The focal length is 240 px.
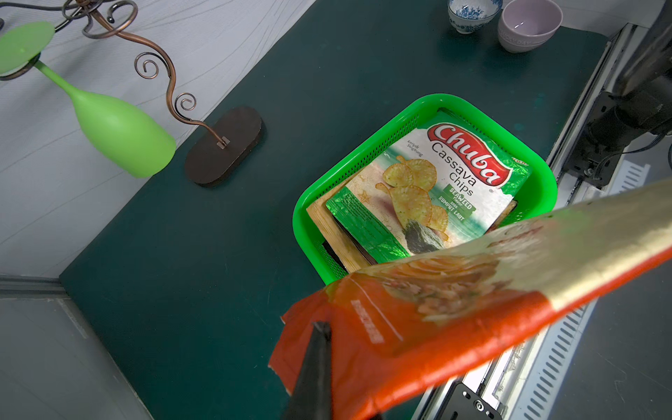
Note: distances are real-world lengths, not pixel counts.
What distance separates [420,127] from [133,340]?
2.137ft

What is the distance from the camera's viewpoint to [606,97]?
1.578ft

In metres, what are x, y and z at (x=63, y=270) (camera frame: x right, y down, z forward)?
(-0.599, 0.139, 0.522)

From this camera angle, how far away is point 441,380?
66 millimetres

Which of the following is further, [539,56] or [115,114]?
[539,56]

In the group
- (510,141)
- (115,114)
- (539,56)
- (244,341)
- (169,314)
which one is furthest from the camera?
(539,56)

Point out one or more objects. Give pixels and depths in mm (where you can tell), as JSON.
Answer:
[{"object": "green chip bag", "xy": [437, 189], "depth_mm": 354}, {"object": "lilac cup", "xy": [527, 25], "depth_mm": 534}, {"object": "blue-patterned cup", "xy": [468, 11]}]

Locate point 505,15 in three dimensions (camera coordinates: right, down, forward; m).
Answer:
(0.389, -0.396, 0.528)

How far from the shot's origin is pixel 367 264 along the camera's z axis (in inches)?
12.94

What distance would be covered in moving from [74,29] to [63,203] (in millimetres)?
301

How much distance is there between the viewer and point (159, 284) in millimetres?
481

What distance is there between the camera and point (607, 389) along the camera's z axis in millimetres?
341

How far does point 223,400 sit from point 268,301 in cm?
16.3

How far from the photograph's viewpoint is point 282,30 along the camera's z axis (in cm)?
66.9

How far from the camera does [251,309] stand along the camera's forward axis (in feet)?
1.45

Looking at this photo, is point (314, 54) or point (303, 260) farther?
point (314, 54)

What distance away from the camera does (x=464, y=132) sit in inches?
15.34

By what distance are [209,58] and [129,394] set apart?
0.66 m
